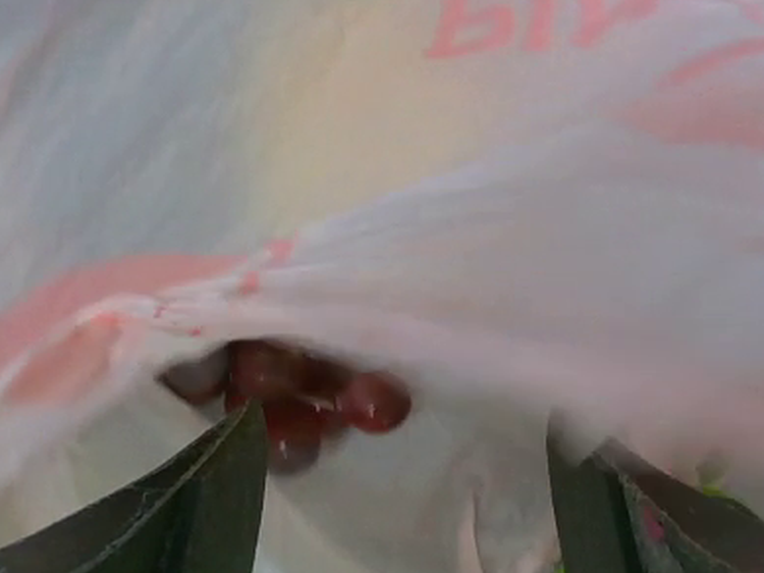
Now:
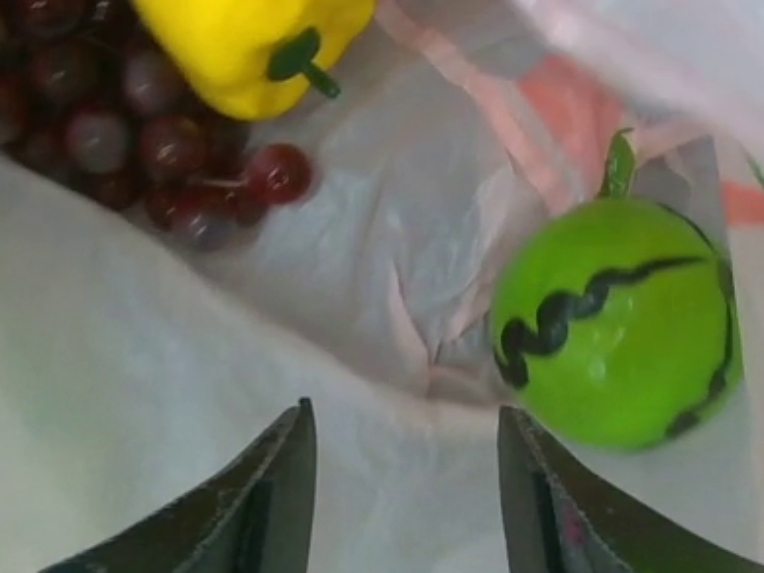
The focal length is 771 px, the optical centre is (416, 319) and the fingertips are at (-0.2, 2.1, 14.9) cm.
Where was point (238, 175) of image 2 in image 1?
[333, 397]
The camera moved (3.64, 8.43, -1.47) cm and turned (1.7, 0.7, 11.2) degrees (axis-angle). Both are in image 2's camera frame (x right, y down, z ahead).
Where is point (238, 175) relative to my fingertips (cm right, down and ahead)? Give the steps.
Match in image 1: (333, 397)
Lens distortion: small
Without the rotation = (333, 397) rotated by (-1.7, -0.7, -11.2) degrees = (342, 436)
Shift in y = 436 - 175 = 261 px
Pixels from centre = 436 - 319 = 117 px
Depth = (focal length · move down - pixels from centre · move ahead) / shift = (771 · 8.43 - 117 · (-1.47)) / 261 = (6499.53 - (-171.99)) / 261 = 6671.52 / 261 = 25.6 cm
Right of the camera = (x - centre x) · depth / focal length = (238 - 416) · 25.6 / 771 = -5.9 cm
Down from the camera = (y - centre y) · depth / focal length = (175 - 319) · 25.6 / 771 = -4.8 cm
Offset = (right, down, depth) - fingertips = (-5.9, -4.8, 25.6) - (-0.2, 2.1, 14.9) = (-5.7, -6.9, 10.7) cm
Would closing now pinch that exact spot? no
